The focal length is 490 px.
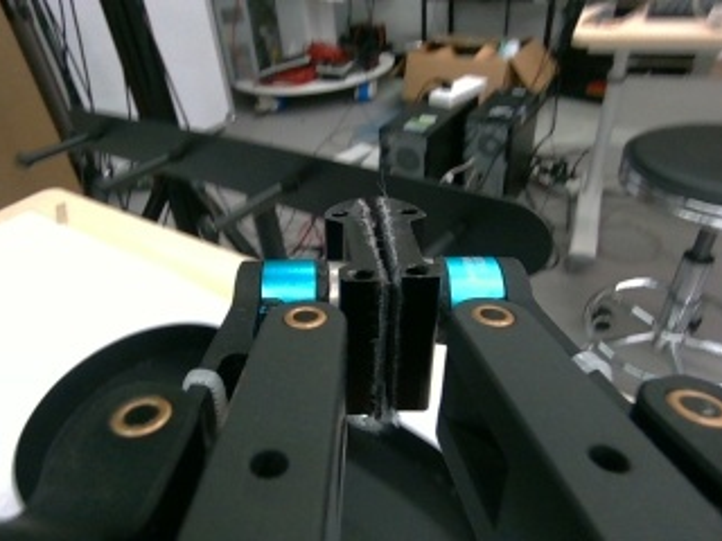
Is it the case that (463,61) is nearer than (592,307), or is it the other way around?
(592,307)

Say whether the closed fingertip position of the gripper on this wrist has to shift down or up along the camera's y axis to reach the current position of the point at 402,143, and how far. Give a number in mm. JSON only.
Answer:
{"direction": "up", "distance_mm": 395}

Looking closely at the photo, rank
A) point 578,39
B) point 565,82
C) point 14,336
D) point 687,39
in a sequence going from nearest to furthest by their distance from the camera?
1. point 14,336
2. point 687,39
3. point 578,39
4. point 565,82

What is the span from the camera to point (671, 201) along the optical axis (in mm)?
780

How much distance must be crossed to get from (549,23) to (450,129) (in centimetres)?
166.1

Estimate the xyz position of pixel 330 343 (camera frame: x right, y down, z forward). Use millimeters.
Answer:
(-5, 11, 71)

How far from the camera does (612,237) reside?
1582 millimetres

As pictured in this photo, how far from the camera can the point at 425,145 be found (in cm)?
146.5

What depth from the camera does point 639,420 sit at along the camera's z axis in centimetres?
6.3

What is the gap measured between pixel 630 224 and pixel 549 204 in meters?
0.26

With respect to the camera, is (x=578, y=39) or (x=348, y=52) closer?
(x=578, y=39)

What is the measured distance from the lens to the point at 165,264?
480mm

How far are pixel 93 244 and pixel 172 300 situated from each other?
0.16m

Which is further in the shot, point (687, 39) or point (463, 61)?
point (463, 61)

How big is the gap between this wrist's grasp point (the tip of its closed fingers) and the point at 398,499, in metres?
0.19

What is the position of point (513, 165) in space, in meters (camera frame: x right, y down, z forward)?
(0.503, -0.350, 1.663)

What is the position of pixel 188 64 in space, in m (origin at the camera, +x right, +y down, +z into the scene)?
(-0.930, -1.111, 2.573)

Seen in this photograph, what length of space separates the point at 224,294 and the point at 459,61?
209.0 cm

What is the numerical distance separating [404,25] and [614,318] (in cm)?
254.8

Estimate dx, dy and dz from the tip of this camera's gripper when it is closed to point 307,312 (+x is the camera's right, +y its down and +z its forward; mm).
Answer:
(-11, 0, -33)

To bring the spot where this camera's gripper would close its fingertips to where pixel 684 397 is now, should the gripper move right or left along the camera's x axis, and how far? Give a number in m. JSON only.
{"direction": "right", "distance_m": 0.038}

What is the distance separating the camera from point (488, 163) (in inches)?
62.95

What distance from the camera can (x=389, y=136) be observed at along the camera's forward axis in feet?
4.99

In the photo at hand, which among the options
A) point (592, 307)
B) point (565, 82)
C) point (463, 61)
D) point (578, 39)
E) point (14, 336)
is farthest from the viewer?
point (565, 82)

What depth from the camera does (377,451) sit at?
284mm

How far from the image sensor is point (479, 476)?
0.08 meters

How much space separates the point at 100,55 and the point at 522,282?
2346 millimetres
